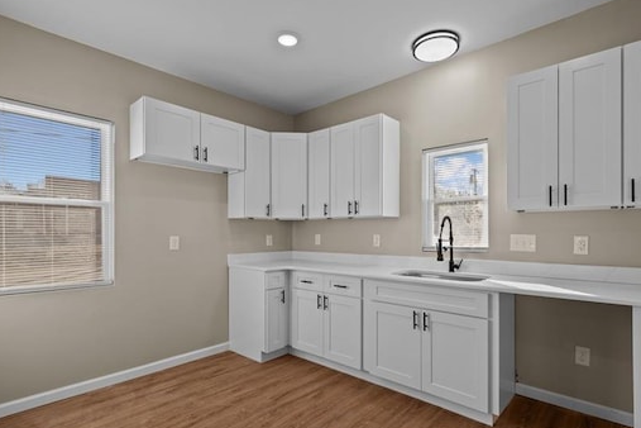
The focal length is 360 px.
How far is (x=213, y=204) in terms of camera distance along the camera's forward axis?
12.8 feet

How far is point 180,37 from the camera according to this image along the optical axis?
2996 mm

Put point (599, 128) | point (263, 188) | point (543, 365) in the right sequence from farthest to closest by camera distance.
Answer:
point (263, 188) > point (543, 365) > point (599, 128)

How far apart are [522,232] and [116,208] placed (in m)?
3.36

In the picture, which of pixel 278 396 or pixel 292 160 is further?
pixel 292 160

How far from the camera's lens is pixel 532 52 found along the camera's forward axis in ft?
9.11

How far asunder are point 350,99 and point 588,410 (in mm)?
3494

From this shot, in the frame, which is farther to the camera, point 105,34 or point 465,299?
point 105,34

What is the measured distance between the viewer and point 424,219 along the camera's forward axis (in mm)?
3373

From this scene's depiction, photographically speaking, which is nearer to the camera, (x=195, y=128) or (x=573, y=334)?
(x=573, y=334)

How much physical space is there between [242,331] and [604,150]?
3424 mm

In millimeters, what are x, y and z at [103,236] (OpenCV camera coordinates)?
(-1845, 196, 3168)

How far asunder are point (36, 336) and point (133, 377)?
843 mm

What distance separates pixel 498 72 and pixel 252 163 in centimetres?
247

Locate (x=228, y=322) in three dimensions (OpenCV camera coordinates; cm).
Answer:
(-100, 118, 394)

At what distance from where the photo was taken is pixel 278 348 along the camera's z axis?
11.8 ft

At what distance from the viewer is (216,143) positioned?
143 inches

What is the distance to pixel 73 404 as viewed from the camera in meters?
2.74

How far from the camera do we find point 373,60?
3.30m

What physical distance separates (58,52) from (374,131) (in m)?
2.63

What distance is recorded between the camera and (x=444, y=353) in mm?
2486

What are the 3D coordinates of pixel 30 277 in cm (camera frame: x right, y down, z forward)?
(-214, 48, 277)

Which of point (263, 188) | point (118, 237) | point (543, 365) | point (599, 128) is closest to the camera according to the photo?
point (599, 128)
